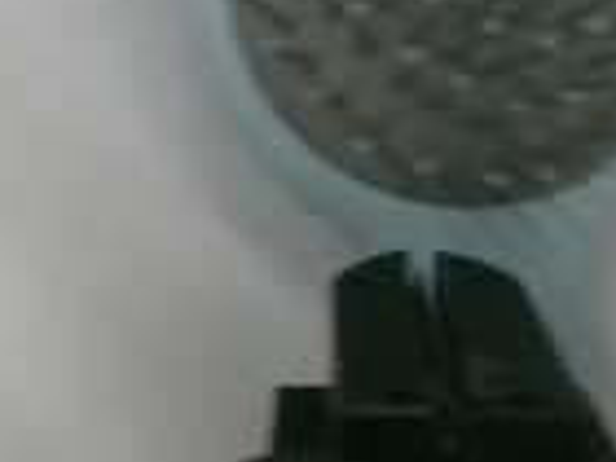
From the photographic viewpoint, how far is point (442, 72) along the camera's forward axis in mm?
110

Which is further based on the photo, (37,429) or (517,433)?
(37,429)

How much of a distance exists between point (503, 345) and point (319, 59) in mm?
41

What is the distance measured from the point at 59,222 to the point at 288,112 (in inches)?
1.71

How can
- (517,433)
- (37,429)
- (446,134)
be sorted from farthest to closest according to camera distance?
(37,429) > (446,134) > (517,433)

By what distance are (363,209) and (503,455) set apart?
0.06 meters

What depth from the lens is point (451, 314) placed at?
0.09m

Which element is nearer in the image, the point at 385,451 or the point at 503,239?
the point at 385,451

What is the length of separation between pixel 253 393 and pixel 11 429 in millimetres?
34

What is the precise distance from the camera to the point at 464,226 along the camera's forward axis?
4.99 inches

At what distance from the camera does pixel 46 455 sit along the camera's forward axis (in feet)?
0.43

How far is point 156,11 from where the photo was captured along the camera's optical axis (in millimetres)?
141

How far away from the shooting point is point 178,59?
5.53 inches

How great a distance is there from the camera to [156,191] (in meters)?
0.14

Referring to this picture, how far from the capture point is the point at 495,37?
0.11 metres

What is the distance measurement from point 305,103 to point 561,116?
0.03 meters

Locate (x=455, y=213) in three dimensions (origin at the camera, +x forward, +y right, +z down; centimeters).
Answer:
(12.6, 1.9, -0.2)

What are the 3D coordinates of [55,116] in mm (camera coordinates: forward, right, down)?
(138, -36, -16)

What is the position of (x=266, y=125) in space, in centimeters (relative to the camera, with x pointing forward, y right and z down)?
(13.2, -0.6, -1.4)

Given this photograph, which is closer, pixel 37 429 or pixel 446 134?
pixel 446 134

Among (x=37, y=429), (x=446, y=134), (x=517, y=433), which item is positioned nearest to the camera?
(x=517, y=433)

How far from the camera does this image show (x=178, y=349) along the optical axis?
135 mm
